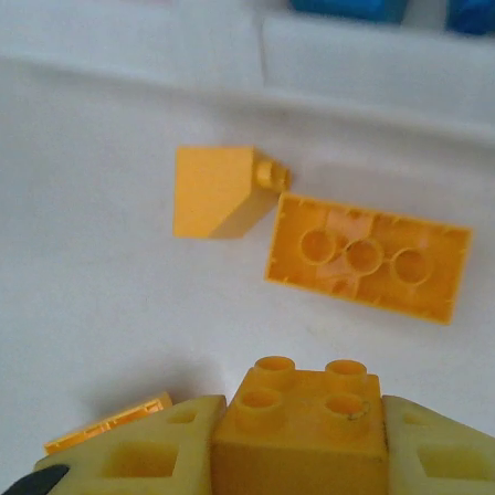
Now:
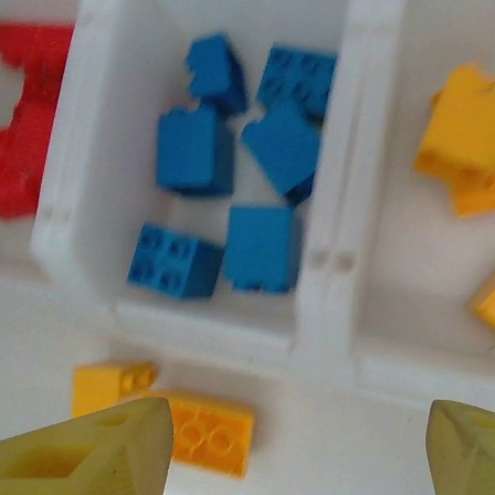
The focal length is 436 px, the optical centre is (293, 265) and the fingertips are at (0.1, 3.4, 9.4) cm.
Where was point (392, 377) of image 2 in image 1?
out of view
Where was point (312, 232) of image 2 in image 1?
out of view
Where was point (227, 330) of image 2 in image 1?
[471, 55]
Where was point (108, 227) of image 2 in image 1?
out of view
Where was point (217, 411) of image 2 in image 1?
[408, 220]
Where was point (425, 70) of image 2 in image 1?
out of view
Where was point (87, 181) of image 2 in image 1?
out of view
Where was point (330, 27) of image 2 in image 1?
out of view
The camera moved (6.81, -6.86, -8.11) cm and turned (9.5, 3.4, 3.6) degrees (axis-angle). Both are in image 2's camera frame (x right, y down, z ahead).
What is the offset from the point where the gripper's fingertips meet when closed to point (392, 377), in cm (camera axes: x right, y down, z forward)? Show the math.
In image 1: out of view, so can't triangulate
Depth ≈ 18.5 cm
Right of the camera = (x − centre x) × depth ÷ focal length = (392 − 293) × 18.5 ÷ 436 = 4.2 cm
Down from the camera = (y − centre y) × depth ÷ focal length = (377 − 265) × 18.5 ÷ 436 = 4.8 cm
From the fingertips = (right, down, depth) − fingertips = (4.2, 4.8, 18.5) − (0.1, 3.4, 9.4) = (4.1, 1.4, 9.1) cm
Between the fingers? no
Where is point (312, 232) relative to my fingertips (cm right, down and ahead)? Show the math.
In image 1: out of view, so can't triangulate
Depth ≈ 16.1 cm
Right of the camera = (x − centre x) × depth ÷ focal length = (312 − 293) × 16.1 ÷ 436 = 0.7 cm
Down from the camera = (y − centre y) × depth ÷ focal length = (232 − 265) × 16.1 ÷ 436 = -1.2 cm
From the fingertips = (right, down, depth) − fingertips = (0.7, -1.2, 16.1) − (0.1, 3.4, 9.4) = (0.6, -4.6, 6.7) cm
Between the fingers? no
